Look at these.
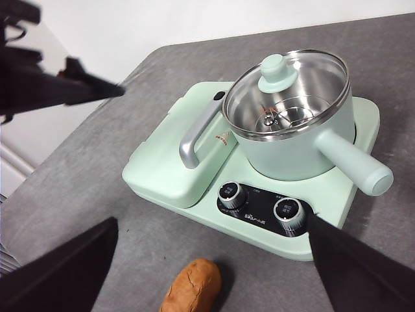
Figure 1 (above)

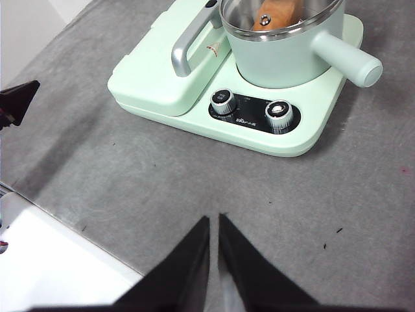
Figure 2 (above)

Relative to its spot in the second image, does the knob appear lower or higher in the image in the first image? lower
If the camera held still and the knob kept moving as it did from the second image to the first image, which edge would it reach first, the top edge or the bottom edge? the bottom edge
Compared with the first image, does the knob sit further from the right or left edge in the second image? right
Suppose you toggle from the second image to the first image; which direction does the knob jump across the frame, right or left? right
